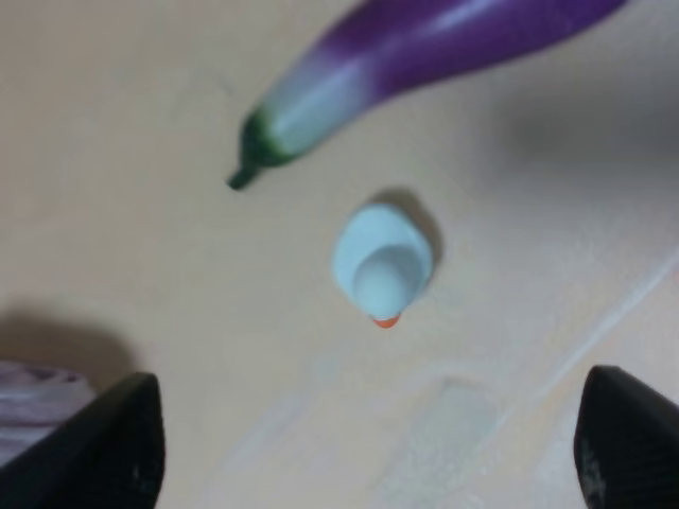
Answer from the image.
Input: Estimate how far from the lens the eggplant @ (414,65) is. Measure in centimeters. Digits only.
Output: 28.8
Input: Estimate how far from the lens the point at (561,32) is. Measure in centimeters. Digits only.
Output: 29.1
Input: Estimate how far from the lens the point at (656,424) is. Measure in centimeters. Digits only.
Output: 8.6
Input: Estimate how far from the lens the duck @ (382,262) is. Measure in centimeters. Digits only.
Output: 28.2
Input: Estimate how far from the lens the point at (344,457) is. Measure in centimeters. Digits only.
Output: 31.8
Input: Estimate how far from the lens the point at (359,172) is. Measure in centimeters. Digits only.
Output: 30.3
